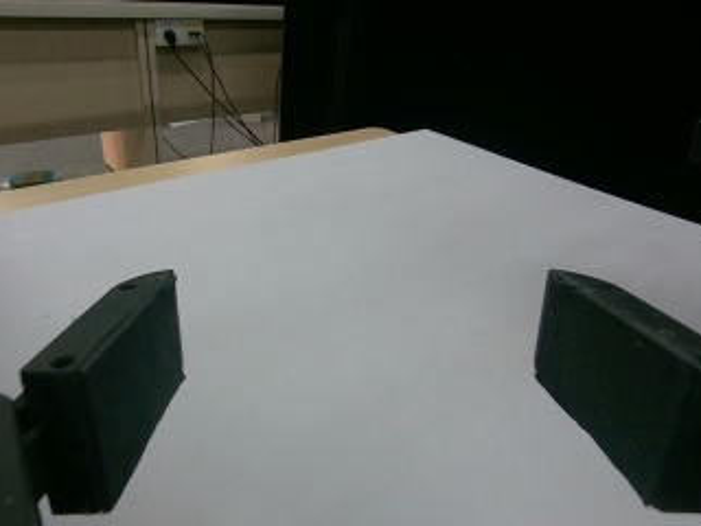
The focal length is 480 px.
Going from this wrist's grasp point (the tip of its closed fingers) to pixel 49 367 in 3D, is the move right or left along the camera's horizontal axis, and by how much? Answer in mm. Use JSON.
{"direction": "left", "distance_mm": 43}

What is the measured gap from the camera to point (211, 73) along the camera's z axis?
1.740 meters

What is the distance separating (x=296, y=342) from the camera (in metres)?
0.291

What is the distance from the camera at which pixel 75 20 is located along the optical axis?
1382 millimetres

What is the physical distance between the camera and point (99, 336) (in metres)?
0.068

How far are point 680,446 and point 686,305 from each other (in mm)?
372

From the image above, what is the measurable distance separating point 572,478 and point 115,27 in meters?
1.725

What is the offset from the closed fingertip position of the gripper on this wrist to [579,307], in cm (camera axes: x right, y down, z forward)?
(3.9, 0.1, -2.4)

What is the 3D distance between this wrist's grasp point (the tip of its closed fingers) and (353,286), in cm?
23.7

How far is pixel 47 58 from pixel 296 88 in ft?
2.510

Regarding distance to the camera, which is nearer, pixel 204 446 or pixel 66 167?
pixel 204 446

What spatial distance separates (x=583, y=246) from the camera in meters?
0.447

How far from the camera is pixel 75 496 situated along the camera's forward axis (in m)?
0.065

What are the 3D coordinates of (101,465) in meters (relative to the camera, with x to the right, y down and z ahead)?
(-0.035, 0.029, 0.065)

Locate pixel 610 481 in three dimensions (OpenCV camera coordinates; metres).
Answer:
(0.124, 0.104, 0.233)

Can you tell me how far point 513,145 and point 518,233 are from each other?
760 mm

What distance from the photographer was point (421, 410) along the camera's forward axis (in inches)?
10.10

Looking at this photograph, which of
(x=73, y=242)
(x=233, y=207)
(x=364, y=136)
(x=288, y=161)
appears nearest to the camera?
(x=73, y=242)

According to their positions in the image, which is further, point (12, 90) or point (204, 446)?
point (12, 90)

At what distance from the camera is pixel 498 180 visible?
57.4cm

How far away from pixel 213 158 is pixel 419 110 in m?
0.885

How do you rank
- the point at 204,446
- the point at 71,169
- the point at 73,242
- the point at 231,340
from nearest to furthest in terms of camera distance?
the point at 204,446 → the point at 231,340 → the point at 73,242 → the point at 71,169

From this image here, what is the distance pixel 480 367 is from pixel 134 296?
247 millimetres

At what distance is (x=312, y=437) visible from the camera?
23.3 cm

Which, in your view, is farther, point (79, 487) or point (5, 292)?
point (5, 292)

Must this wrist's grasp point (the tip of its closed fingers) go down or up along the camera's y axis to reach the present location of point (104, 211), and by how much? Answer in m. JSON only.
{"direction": "up", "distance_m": 0.053}

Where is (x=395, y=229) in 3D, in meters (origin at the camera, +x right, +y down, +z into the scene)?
(0.040, -0.031, 0.437)
